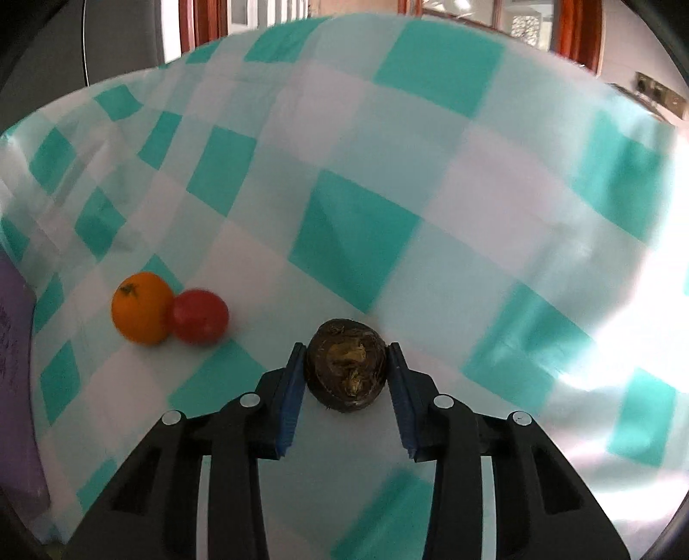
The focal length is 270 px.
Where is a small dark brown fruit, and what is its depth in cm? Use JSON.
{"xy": [346, 365], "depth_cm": 9.9}
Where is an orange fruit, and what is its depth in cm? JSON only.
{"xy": [139, 307], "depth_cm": 11.1}
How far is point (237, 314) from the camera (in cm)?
14.5
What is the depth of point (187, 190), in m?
0.17
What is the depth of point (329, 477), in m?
0.09
